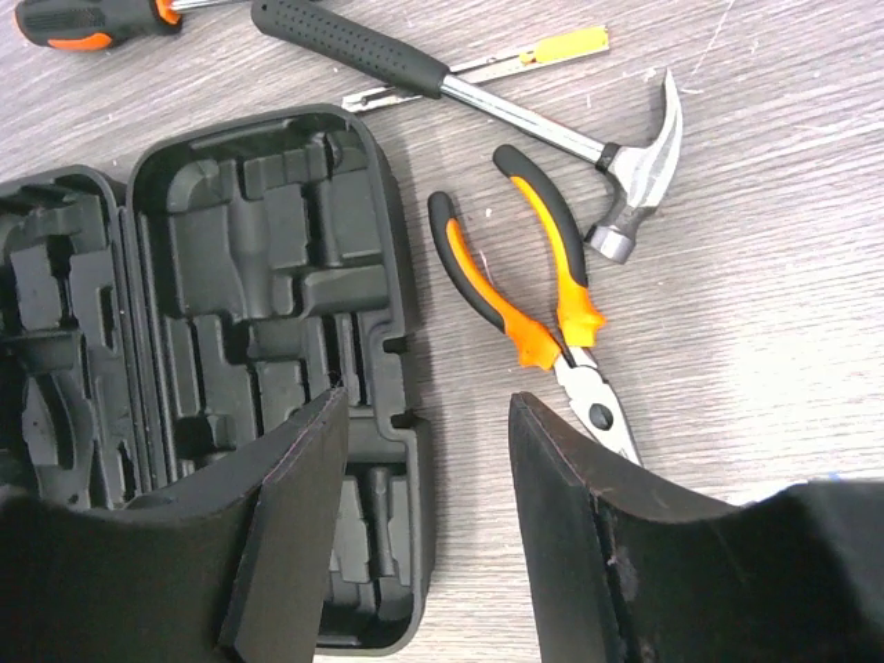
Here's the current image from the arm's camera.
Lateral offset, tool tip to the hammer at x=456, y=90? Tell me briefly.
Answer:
12 mm to the right to line up with the hammer at x=456, y=90.
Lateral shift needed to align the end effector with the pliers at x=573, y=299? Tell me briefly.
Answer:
Maybe 59 mm to the right.
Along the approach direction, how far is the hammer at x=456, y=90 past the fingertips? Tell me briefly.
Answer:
Roughly 151 mm ahead of the tips.
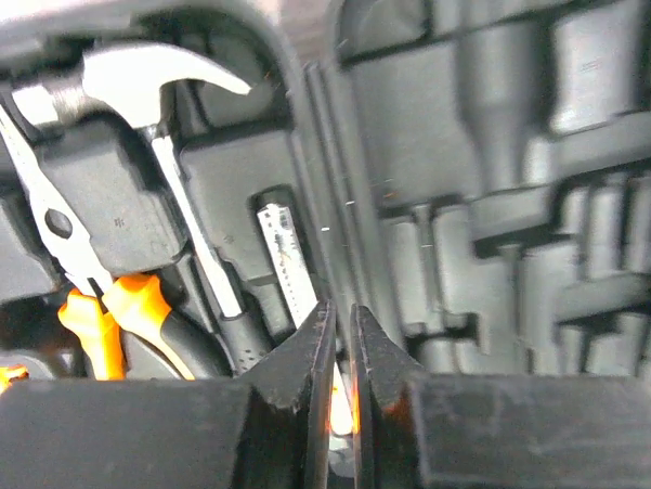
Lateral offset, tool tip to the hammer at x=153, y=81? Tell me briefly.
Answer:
60 mm to the left to line up with the hammer at x=153, y=81.
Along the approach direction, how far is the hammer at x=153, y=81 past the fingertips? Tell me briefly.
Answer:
Roughly 47 mm ahead of the tips.
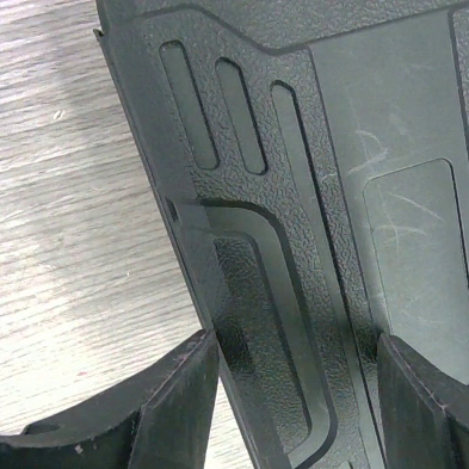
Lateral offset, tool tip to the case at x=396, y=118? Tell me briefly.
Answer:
29 mm to the right to line up with the case at x=396, y=118.
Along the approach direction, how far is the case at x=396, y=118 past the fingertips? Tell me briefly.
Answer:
Roughly 37 mm ahead of the tips.
